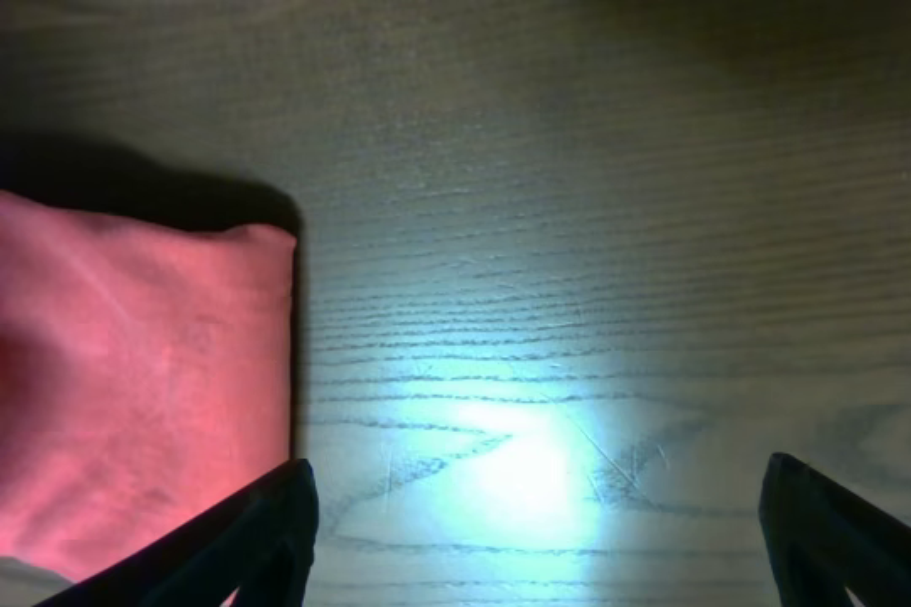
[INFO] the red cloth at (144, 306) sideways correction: left by 15 centimetres
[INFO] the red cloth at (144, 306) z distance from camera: 21 centimetres
